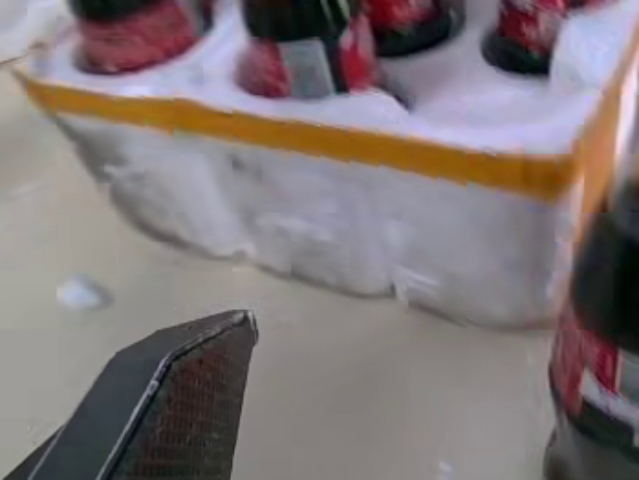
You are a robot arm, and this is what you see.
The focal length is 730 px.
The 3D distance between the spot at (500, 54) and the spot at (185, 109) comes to 5.4 in.
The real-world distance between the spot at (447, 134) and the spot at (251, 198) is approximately 4.0 in.
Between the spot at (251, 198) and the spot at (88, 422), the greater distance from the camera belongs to the spot at (251, 198).
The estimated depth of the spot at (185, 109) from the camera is 11.5 in.
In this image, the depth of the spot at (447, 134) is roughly 9.7 in.
